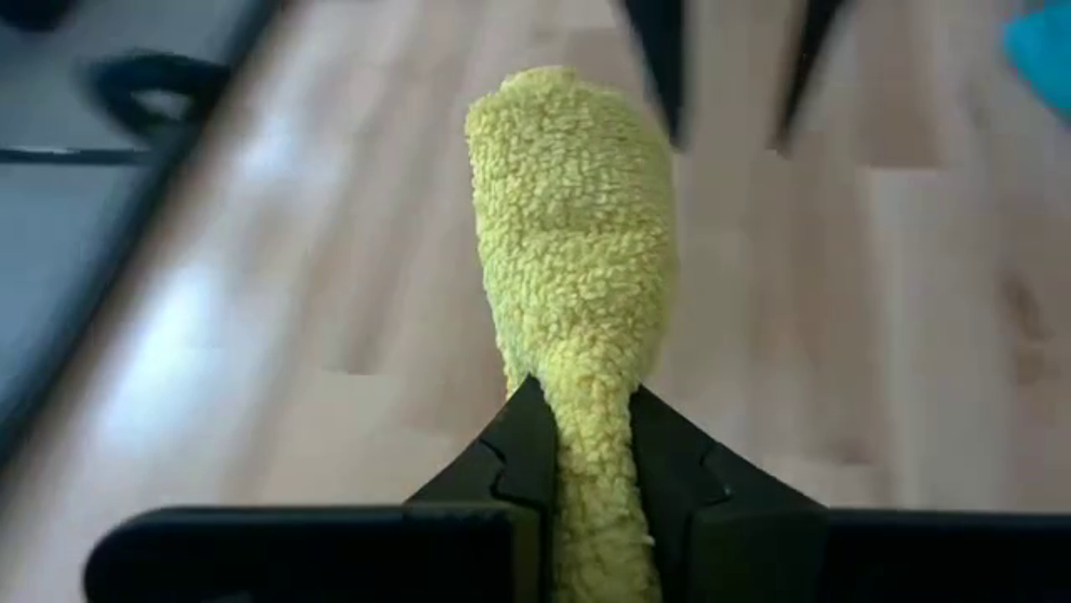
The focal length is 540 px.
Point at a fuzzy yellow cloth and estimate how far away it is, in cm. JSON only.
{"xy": [566, 151], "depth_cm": 11.2}
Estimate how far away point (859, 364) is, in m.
0.204
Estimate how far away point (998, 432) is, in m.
0.184
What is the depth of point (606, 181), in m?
0.109
